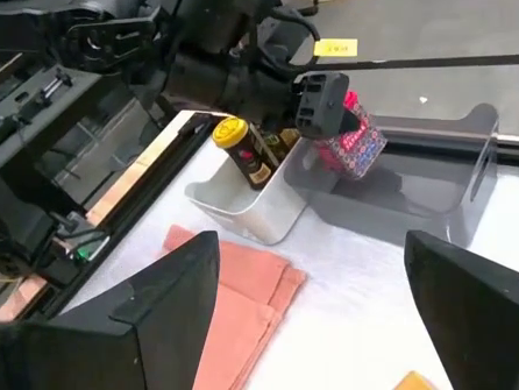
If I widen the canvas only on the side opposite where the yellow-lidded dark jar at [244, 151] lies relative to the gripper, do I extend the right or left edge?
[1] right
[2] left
1

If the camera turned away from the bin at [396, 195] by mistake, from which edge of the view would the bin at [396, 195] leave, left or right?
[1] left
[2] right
2

